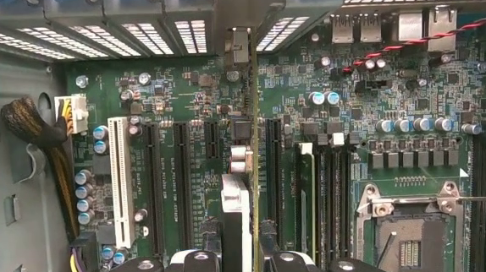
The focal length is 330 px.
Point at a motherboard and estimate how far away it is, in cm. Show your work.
Location: (369, 148)
Opposite edges: (72, 153), (478, 166)
Size in the image = √((478 - 72)² + (166 - 153)²) = 406 px
True size ≈ 27.9 cm
Depth = focal length · true size / size in the image = 330 · 27.9 / 406 = 22.7 cm
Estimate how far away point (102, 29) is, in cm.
13.4
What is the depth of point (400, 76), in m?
0.223
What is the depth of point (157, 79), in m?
0.222
